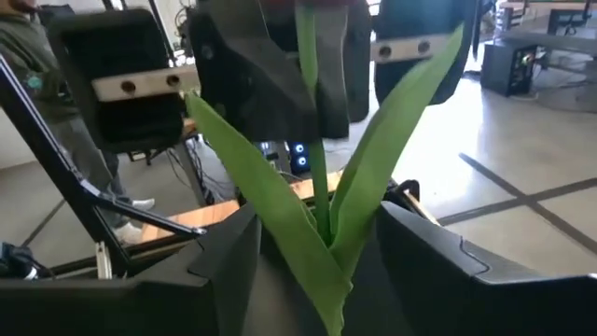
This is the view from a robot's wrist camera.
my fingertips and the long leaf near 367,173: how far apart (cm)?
about 2.2 centimetres
